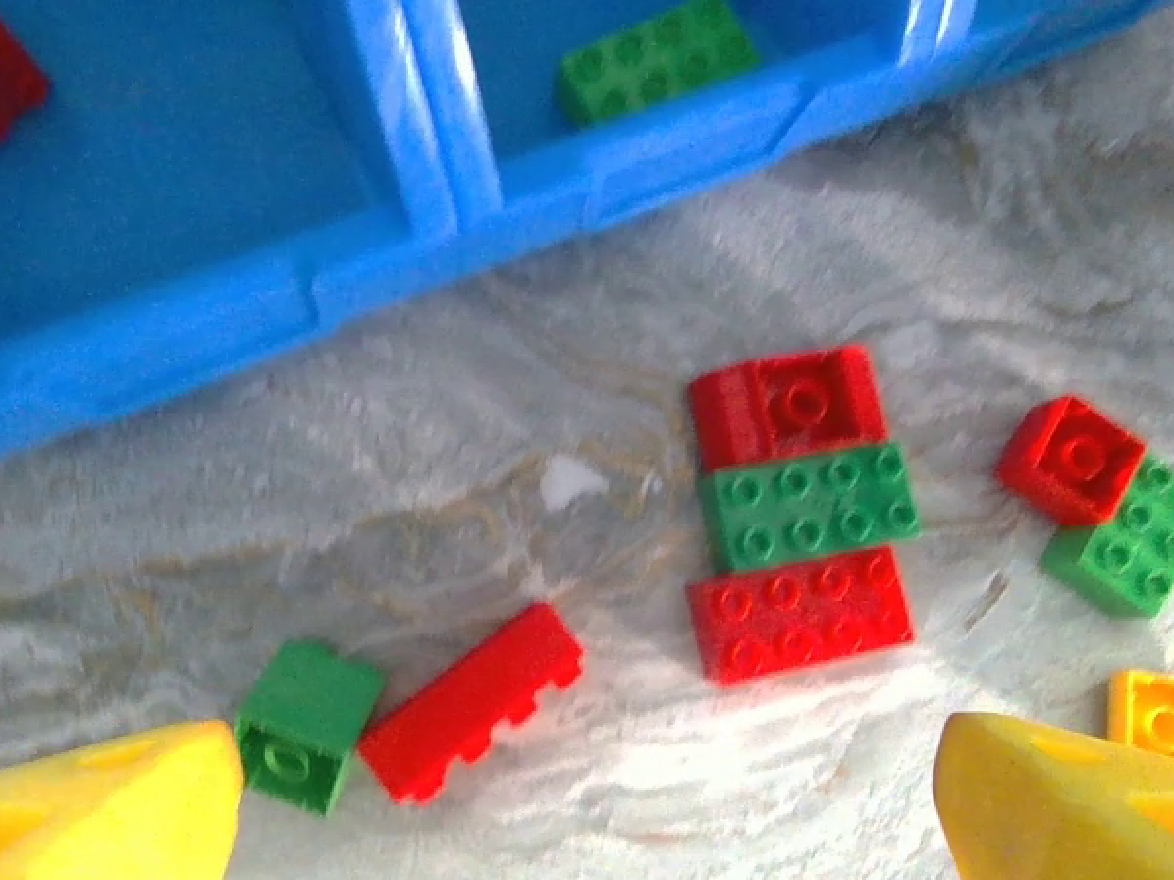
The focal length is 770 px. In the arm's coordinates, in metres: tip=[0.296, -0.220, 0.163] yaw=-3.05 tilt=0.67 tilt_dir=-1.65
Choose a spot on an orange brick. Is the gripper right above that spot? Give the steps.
Orange brick: at (1157, 712)
Spot straight below the gripper: (526, 696)
Error right in the image: about 0.198 m
Error up in the image: about -0.008 m
Image right, in the arm's axes = (cos(yaw), sin(yaw)) = (cos(-3.05), sin(-3.05)) = (-0.996, -0.091)
Image up, in the arm's axes = (-sin(yaw), cos(yaw)) = (0.091, -0.996)
Move = error right * image right + error up * image up = 0.198 * (-0.996, -0.091) + (-0.008) * (0.091, -0.996) = (-0.198, -0.010) m
New position = tip + move = (0.296, -0.220) + (-0.198, -0.010) = (0.098, -0.230) m
Length of the move = sqrt((-0.198)^2 + (-0.010)^2) = 0.198 m
Lined up (within 0.02 m)? 0.198 >= 0.02, so no
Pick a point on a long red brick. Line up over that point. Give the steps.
Long red brick: at (472, 698)
Spot straight below the gripper: (526, 696)
Error right in the image: about -0.014 m
Error up in the image: about -0.001 m
Image right, in the arm's axes = (cos(yaw), sin(yaw)) = (cos(-3.05), sin(-3.05)) = (-0.996, -0.091)
Image up, in the arm's axes = (-sin(yaw), cos(yaw)) = (0.091, -0.996)
Move = error right * image right + error up * image up = -0.014 * (-0.996, -0.091) + (-0.001) * (0.091, -0.996) = (0.014, 0.002) m
New position = tip + move = (0.296, -0.220) + (0.014, 0.002) = (0.310, -0.218) m
Length of the move = sqrt(0.014^2 + 0.002^2) = 0.014 m
Already lined up (within 0.02 m)? 0.014 < 0.02, so yes
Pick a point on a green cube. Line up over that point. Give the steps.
Green cube: at (309, 723)
Spot straight below the gripper: (526, 696)
Error right in the image: about -0.057 m
Error up in the image: about -0.008 m
Image right, in the arm's axes = (cos(yaw), sin(yaw)) = (cos(-3.05), sin(-3.05)) = (-0.996, -0.091)
Image up, in the arm's axes = (-sin(yaw), cos(yaw)) = (0.091, -0.996)
Move = error right * image right + error up * image up = -0.057 * (-0.996, -0.091) + (-0.008) * (0.091, -0.996) = (0.056, 0.013) m
New position = tip + move = (0.296, -0.220) + (0.056, 0.013) = (0.352, -0.207) m
Length of the move = sqrt(0.056^2 + 0.013^2) = 0.057 m
Already lined up (within 0.02 m)? 0.057 >= 0.02, so no
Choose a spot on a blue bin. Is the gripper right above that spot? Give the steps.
Blue bin: at (525, 187)
Spot straight below the gripper: (526, 696)
Error right in the image: about -0.004 m
Error up in the image: about 0.133 m
Image right, in the arm's axes = (cos(yaw), sin(yaw)) = (cos(-3.05), sin(-3.05)) = (-0.996, -0.091)
Image up, in the arm's axes = (-sin(yaw), cos(yaw)) = (0.091, -0.996)
Move = error right * image right + error up * image up = -0.004 * (-0.996, -0.091) + 0.133 * (0.091, -0.996) = (0.016, -0.132) m
New position = tip + move = (0.296, -0.220) + (0.016, -0.132) = (0.312, -0.352) m
Length of the move = sqrt(0.016^2 + (-0.132)^2) = 0.133 m
Lined up (within 0.02 m)? 0.133 >= 0.02, so no
